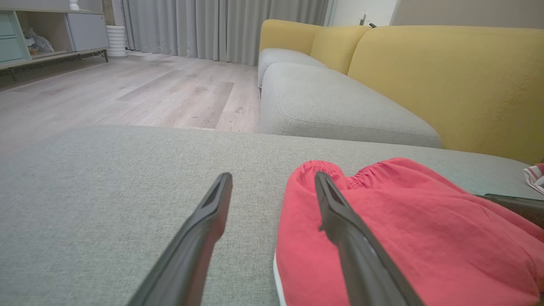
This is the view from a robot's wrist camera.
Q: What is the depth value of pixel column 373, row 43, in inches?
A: Approximately 47.5 in
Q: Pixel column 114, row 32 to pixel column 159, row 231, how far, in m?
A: Approximately 3.199 m
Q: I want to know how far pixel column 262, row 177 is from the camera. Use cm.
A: Approximately 25.0 cm
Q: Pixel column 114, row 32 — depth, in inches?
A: Approximately 92.1 in
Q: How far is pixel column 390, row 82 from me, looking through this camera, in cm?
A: Approximately 100.8 cm
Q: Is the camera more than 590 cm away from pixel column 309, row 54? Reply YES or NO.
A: NO
